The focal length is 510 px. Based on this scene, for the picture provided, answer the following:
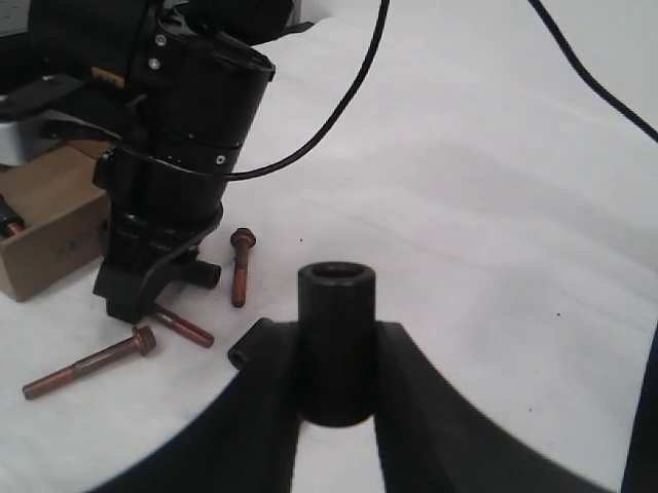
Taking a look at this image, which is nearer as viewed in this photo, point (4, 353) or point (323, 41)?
point (4, 353)

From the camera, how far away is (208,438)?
7.2 centimetres

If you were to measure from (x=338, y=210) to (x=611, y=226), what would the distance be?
275mm

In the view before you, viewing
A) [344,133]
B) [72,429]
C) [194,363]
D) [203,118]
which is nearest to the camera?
[203,118]

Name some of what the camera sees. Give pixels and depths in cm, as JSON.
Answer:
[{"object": "black sleeve", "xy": [338, 344], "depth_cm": 10.6}]

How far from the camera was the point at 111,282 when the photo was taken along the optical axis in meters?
0.281

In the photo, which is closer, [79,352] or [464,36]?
[79,352]

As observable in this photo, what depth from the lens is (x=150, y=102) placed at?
9.26 inches

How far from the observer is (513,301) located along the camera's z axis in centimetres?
40.6

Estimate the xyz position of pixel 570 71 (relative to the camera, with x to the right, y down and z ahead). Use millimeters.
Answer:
(335, -214, 714)

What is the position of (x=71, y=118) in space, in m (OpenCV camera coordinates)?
(-0.118, -0.048, 0.233)

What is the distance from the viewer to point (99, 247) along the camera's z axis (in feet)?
1.227

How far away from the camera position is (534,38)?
72.1cm

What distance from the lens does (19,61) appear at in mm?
554

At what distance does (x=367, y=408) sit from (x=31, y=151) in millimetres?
189

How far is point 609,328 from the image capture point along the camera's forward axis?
396 millimetres

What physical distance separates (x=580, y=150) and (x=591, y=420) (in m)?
0.406

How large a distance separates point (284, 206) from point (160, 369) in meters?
0.193
